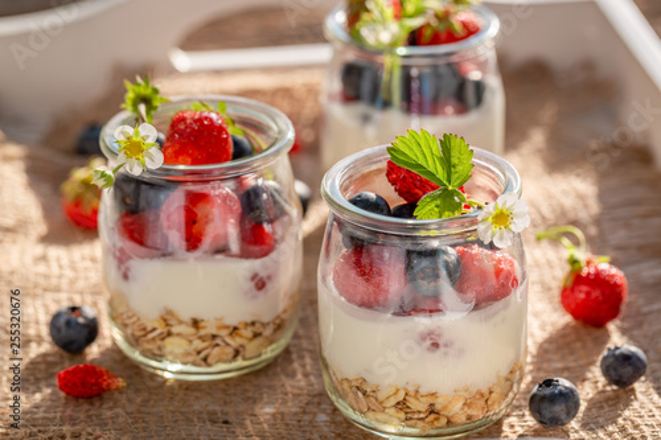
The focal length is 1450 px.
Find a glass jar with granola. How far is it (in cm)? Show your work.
Pixel: (422, 287)
Opposite edges: (422, 435), (425, 134)
Span in pixels = sqrt((425 - 422)^2 + (435 - 134)^2) = 301 px
Actual span: about 9.3 cm
Depth = focal length * actual span / span in pixels = 1450 * 9.3 / 301 = 44.8 cm
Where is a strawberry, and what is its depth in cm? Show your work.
Pixel: (588, 282)
Opposite edges: (559, 226), (610, 320)
Span in pixels = sqrt((610 - 559)^2 + (320 - 226)^2) = 107 px
Actual span: about 3.9 cm
Depth = focal length * actual span / span in pixels = 1450 * 3.9 / 107 = 52.9 cm
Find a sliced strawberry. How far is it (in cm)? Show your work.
Pixel: (200, 218)
Opposite edges: (160, 223), (239, 212)
Span in pixels = sqrt((239 - 160)^2 + (223 - 212)^2) = 80 px
Actual span: about 2.6 cm
Depth = focal length * actual span / span in pixels = 1450 * 2.6 / 80 = 47.1 cm
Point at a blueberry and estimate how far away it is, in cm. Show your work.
Pixel: (139, 193)
Opposite edges: (113, 189), (167, 197)
Span in pixels = sqrt((167 - 113)^2 + (197 - 189)^2) = 55 px
Actual span: about 1.8 cm
Depth = focal length * actual span / span in pixels = 1450 * 1.8 / 55 = 47.5 cm
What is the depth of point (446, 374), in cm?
44.7
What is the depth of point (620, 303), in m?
0.523
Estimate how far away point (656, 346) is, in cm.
51.3
